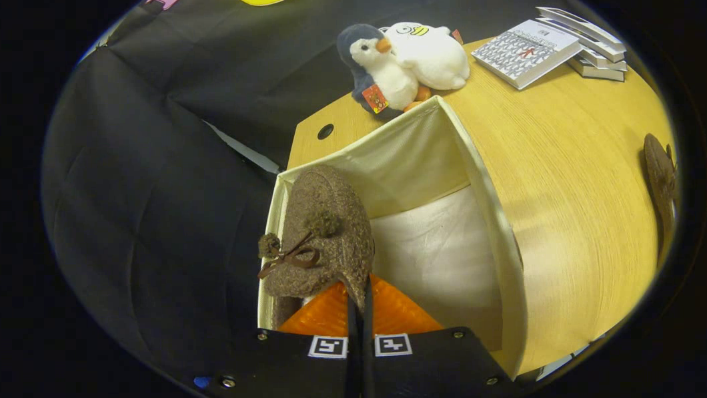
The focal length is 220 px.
Q: How far does the brown felt shoe @ (320, 238) sit from the penguin @ (372, 67), in mm? Number only.
A: 337
Q: Relative to the camera, is the brown felt shoe @ (320, 238) farther off than the penguin @ (372, 67)? (yes/no)
A: no
Q: Tell me the distance from the camera to the surface at (317, 318). In mm, please. Number only.
A: 92
Q: How far away does the surface at (434, 145) sit from the point where this was shot, in mm? Number only.
A: 186
Q: Looking at this photo, what's the depth of the surface at (463, 290), in mm? Number only.
A: 221
Q: Quick one: depth of the surface at (371, 346), in mm? Number only.
A: 69
Q: Estimate the camera's range to the surface at (435, 54). In mm, please. Number only.
A: 284
